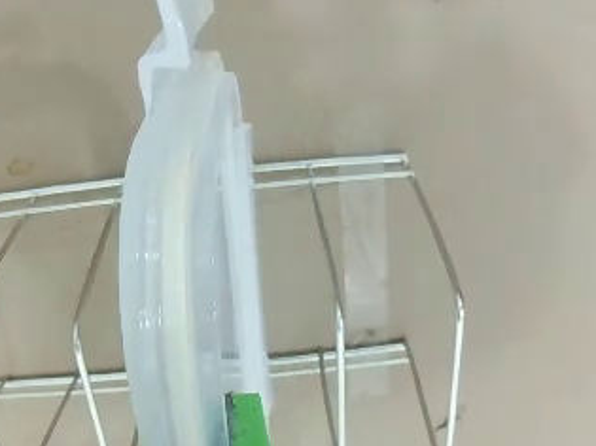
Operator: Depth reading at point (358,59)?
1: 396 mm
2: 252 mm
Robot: 2
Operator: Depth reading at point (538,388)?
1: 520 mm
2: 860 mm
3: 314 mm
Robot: 3
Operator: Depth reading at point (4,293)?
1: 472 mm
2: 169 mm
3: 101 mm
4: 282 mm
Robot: 4
